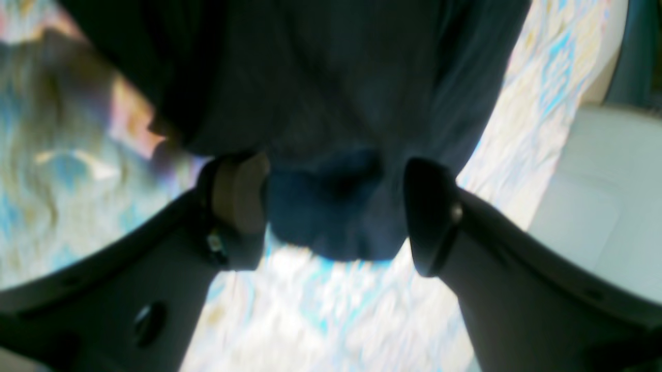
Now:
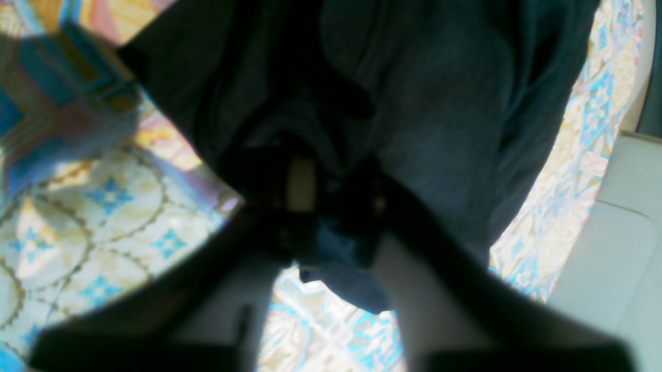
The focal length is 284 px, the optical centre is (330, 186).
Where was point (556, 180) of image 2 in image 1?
[514, 147]
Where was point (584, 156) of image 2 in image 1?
[543, 124]
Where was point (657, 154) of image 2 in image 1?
[614, 124]
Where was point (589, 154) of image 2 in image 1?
[548, 122]
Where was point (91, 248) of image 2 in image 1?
out of view
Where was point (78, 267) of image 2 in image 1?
out of view
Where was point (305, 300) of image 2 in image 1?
hidden
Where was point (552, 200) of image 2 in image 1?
[512, 167]
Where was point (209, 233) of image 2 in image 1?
[119, 168]
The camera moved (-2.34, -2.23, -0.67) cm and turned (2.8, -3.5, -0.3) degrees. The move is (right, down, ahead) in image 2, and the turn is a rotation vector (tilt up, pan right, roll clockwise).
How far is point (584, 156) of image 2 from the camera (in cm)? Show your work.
Same point in image 1: (543, 124)
Lens distortion: small
With the camera's turn undone = (543, 124) rotated by (-2.8, 3.5, 0.3) degrees = (569, 137)
Disparity in y = 137 - 156 = -19 px
Pixels from centre = 137 - 186 = -49 px
Depth = (focal length · move down - pixels from centre · move ahead) / disparity = (284 · (-2.23) - (-49) · (-0.67)) / (-19) = (-633.32 - 32.83) / (-19) = -666.15 / (-19) = 35.1 cm
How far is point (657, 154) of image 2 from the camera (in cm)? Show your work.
Same point in image 1: (614, 124)
Lens distortion: too large to triangulate
Depth ≈ 36.9 cm
